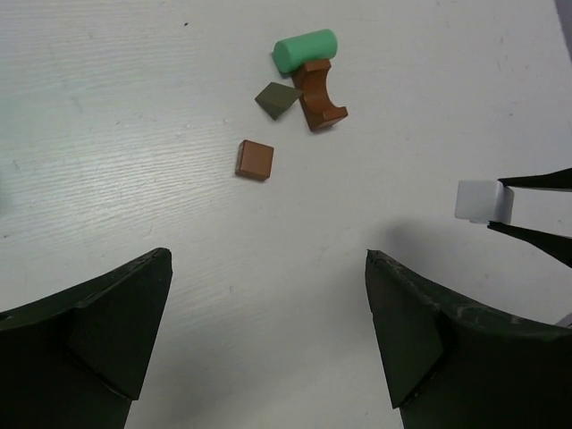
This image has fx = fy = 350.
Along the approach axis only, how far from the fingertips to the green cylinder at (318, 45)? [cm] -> around 26.0 cm
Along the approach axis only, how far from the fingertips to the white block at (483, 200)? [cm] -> around 9.7 cm
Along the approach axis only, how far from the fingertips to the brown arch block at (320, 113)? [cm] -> around 20.9 cm
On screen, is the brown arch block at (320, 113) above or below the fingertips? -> above
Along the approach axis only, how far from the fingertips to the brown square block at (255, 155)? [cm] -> around 16.1 cm
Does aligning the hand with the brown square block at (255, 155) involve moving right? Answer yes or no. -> no
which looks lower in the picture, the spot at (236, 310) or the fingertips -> the spot at (236, 310)
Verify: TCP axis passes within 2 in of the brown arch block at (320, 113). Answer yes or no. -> no
